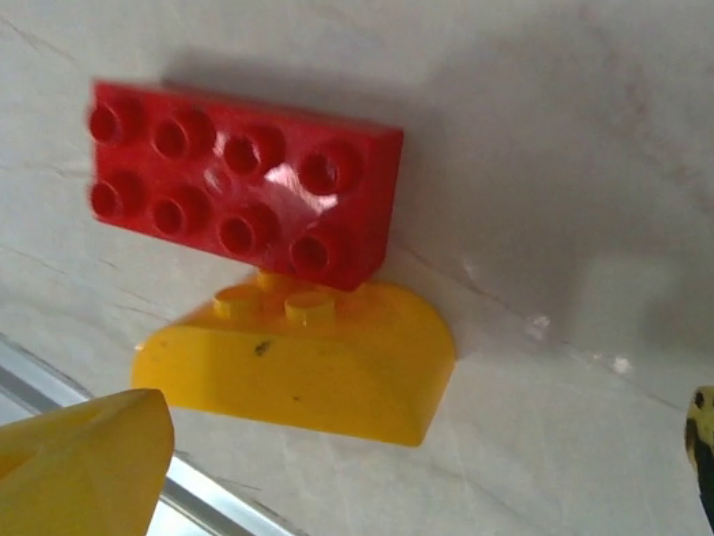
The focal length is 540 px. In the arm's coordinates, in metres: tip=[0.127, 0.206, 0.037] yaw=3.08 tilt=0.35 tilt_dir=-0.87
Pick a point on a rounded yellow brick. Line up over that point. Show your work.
Rounded yellow brick: at (295, 365)
Spot straight below the gripper: (444, 377)
Gap right in the picture ≈ -0.025 m
Gap up in the picture ≈ 0.006 m
Picture right, in the arm's axes = (cos(yaw), sin(yaw)) = (cos(3.08), sin(3.08)) = (-0.998, 0.062)
Picture up, in the arm's axes = (-sin(yaw), cos(yaw)) = (-0.062, -0.998)
Move = gap right · picture right + gap up · picture up = -0.025 · (-0.998, 0.062) + 0.006 · (-0.062, -0.998) = (0.025, -0.008) m
New position = tip + move = (0.127, 0.206) + (0.025, -0.008) = (0.152, 0.198) m
Length of the move = √(0.025² + (-0.008)²) = 0.026 m
Lined up already (within 0.02 m)? 0.026 ≥ 0.02, so no
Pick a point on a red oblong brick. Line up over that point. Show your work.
Red oblong brick: at (244, 182)
Spot straight below the gripper: (444, 377)
Gap right in the picture ≈ -0.039 m
Gap up in the picture ≈ 0.039 m
Picture right, in the arm's axes = (cos(yaw), sin(yaw)) = (cos(3.08), sin(3.08)) = (-0.998, 0.062)
Picture up, in the arm's axes = (-sin(yaw), cos(yaw)) = (-0.062, -0.998)
Move = gap right · picture right + gap up · picture up = -0.039 · (-0.998, 0.062) + 0.039 · (-0.062, -0.998) = (0.037, -0.041) m
New position = tip + move = (0.127, 0.206) + (0.037, -0.041) = (0.164, 0.165) m
Length of the move = √(0.037² + (-0.041)²) = 0.055 m
Lined up already (within 0.02 m)? 0.055 ≥ 0.02, so no
